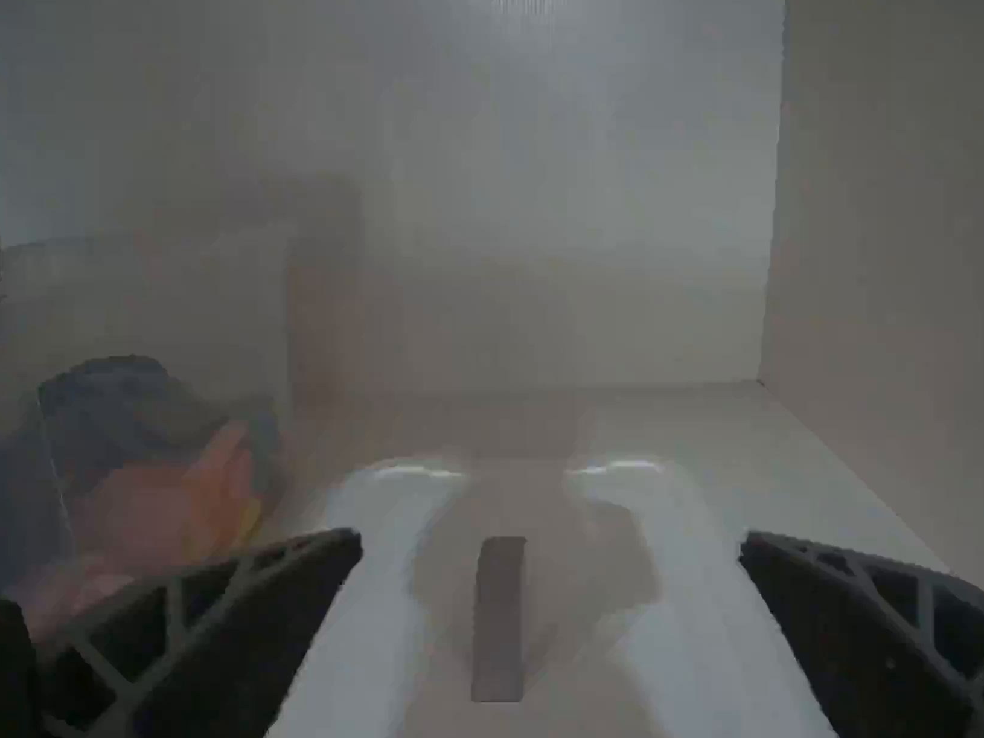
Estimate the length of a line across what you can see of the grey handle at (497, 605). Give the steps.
Physical size ≈ 9.3 cm
Edges: (497, 703), (498, 536)
Apparent size = √((498 − 497)² + (703 − 536)²) = 167 px
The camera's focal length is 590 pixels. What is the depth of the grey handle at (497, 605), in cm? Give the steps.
Depth = focal length × physical size ÷ apparent size = 590 × 9.3 ÷ 167 = 32.9 cm
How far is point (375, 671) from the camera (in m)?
0.302
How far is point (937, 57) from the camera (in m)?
0.366
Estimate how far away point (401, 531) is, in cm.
42.8
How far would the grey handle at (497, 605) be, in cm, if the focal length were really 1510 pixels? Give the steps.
Depth = focal length × physical size ÷ apparent size = 1510 × 9.3 ÷ 167 = 84.1 cm
